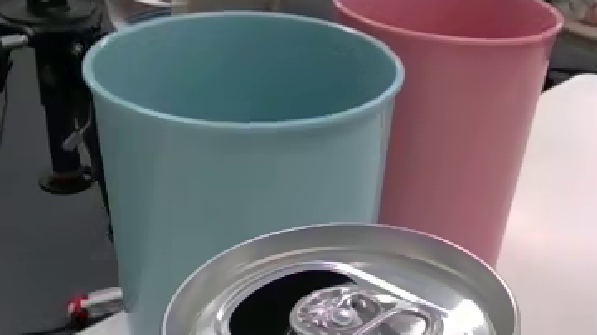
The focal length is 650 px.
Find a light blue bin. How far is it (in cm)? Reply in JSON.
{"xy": [194, 141], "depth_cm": 27.6}
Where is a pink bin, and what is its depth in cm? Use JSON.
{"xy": [463, 118], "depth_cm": 42.7}
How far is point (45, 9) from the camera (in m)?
0.680
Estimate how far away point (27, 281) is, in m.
1.742
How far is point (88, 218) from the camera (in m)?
2.033
